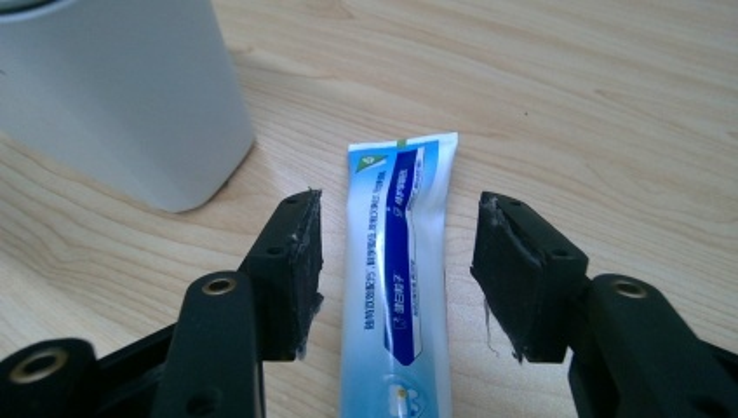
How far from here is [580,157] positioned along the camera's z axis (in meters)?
0.211

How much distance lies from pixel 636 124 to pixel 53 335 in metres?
0.321

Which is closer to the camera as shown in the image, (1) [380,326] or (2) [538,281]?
(2) [538,281]

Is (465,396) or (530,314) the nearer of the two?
(530,314)

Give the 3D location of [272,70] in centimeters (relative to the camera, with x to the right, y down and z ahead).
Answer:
(-6.2, -9.0, 24.6)

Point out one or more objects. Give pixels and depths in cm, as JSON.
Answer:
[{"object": "tube", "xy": [395, 262], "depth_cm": 14.7}]

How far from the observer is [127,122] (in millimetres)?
136

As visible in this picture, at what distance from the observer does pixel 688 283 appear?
0.175 metres

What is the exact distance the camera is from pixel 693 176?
0.670 ft

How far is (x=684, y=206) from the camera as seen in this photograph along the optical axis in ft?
0.640

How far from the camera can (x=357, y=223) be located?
0.163m

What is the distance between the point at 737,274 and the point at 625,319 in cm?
17.7

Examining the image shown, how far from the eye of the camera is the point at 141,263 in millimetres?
181

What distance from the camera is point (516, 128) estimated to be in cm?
22.2

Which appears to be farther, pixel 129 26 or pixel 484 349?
pixel 484 349

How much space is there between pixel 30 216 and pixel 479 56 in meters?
0.277

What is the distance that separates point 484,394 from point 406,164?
4.13 inches

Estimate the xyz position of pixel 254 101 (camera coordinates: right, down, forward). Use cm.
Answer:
(-7.0, -6.6, 23.2)
